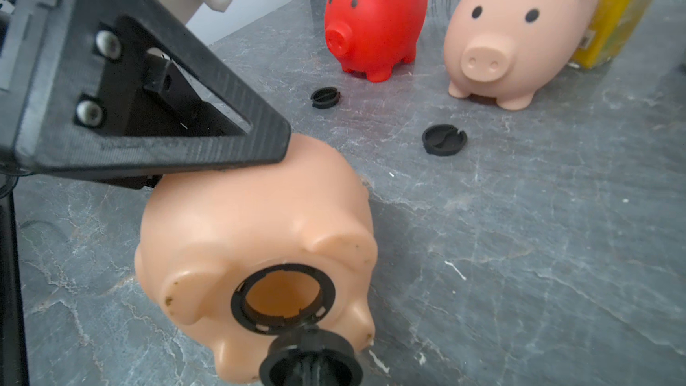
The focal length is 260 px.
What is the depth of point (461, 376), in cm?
13.7
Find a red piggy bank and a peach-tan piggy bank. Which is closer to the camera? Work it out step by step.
Red piggy bank: at (373, 15), depth: about 26.3 cm
Peach-tan piggy bank: at (517, 28), depth: about 19.3 cm
Comparison: 19.3 < 26.3
Closer to the camera: peach-tan piggy bank
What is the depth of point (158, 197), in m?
0.11
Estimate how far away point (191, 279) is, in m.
0.09
